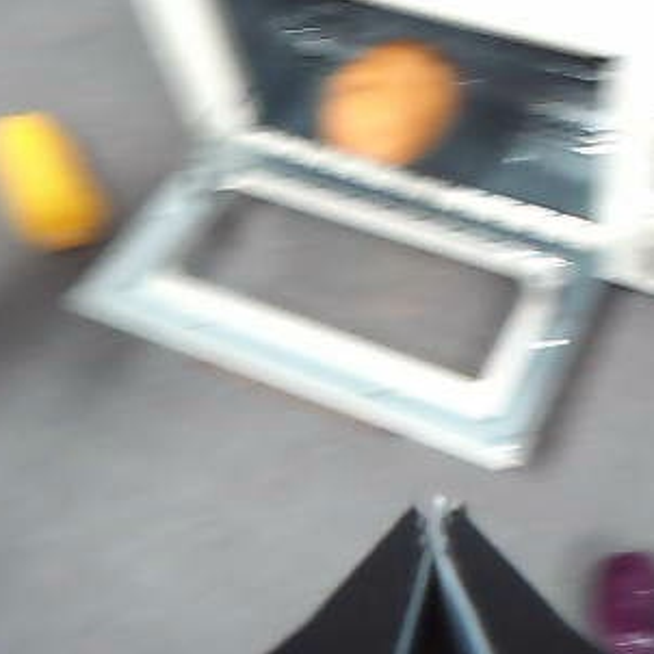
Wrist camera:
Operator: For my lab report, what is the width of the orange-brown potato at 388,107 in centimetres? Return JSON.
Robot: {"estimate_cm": 7.8}
